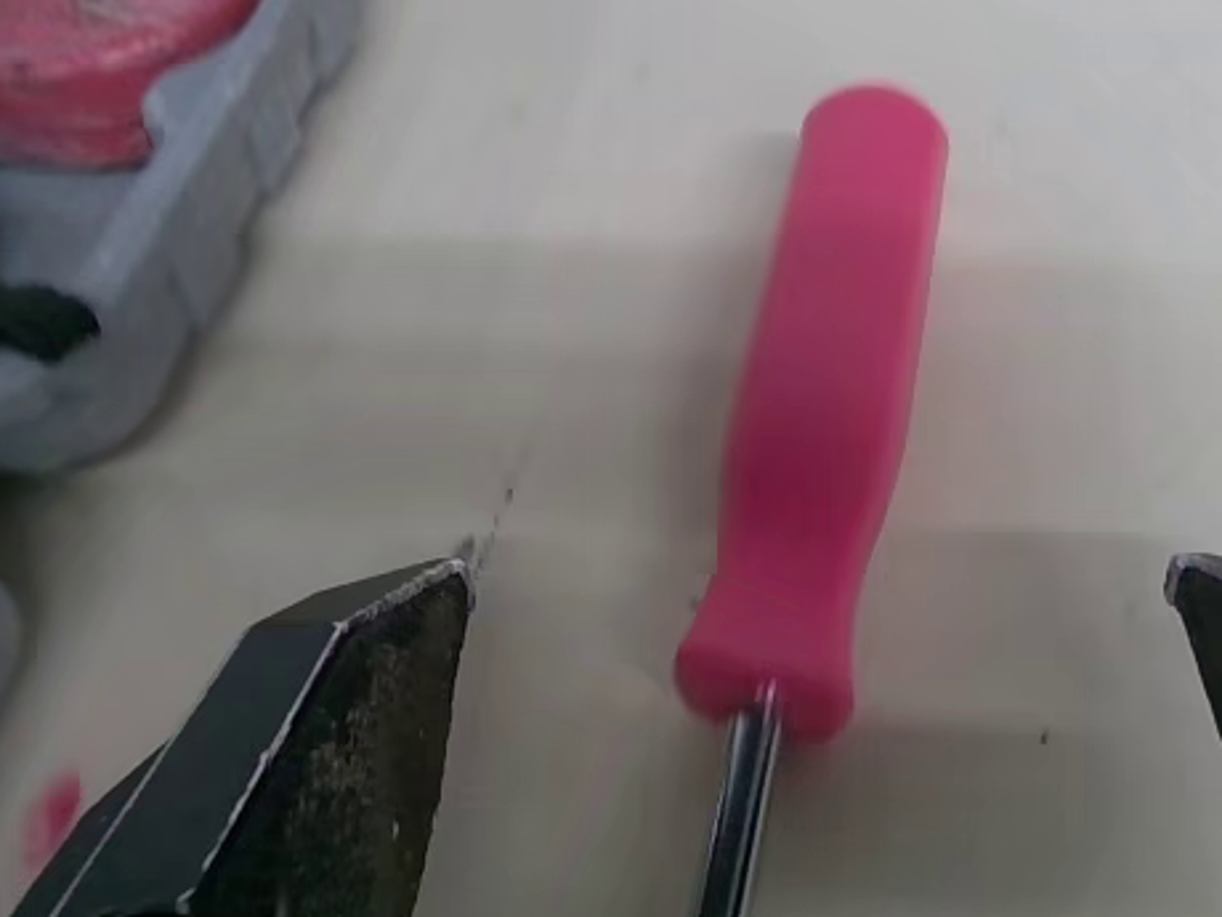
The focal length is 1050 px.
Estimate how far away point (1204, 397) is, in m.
0.129
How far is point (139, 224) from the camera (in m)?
0.126
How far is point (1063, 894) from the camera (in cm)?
9.8
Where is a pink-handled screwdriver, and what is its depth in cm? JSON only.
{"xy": [832, 360], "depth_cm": 10.8}
